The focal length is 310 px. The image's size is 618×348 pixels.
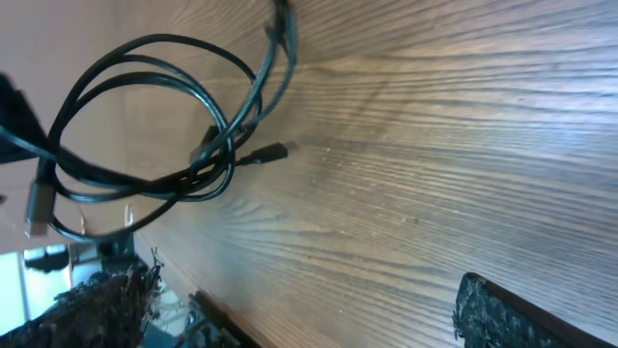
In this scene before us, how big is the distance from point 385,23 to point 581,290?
0.220 m

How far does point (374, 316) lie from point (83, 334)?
26.4cm

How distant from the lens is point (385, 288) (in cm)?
27.4

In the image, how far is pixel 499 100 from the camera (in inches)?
7.76

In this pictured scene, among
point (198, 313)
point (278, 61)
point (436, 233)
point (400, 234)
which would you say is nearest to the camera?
point (436, 233)

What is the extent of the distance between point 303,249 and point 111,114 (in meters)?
0.716

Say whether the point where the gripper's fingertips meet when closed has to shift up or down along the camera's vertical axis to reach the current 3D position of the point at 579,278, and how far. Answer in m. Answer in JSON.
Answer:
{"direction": "down", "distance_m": 0.026}

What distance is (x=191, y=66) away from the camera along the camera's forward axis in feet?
1.640

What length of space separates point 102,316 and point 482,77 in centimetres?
22.9

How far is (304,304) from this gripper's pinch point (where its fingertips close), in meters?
0.286

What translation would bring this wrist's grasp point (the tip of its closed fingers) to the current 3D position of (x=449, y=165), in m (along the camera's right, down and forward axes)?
(0.103, -0.040, 0.129)

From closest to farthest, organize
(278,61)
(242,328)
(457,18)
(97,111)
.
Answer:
1. (457,18)
2. (278,61)
3. (242,328)
4. (97,111)

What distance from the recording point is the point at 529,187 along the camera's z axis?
7.49 inches

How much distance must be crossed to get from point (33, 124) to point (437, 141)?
0.282 metres

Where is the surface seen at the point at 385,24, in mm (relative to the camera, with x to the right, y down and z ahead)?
(63, -118, 248)

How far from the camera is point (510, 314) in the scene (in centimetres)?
7.2

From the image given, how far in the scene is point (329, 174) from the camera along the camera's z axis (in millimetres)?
308

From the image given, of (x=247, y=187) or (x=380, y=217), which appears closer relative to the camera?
(x=380, y=217)

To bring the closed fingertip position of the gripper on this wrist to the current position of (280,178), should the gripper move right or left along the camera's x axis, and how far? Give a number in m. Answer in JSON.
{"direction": "left", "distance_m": 0.030}

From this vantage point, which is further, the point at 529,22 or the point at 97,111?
the point at 97,111

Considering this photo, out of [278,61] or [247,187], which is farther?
[247,187]

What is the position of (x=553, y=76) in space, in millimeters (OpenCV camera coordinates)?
(141, -54, 177)

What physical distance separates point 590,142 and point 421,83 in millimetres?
106

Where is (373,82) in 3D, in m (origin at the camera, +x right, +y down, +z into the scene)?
(0.056, -0.075, 0.262)

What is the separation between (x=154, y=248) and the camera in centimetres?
74.1

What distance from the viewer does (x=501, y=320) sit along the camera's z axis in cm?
7.5

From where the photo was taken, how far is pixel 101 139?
2.605ft
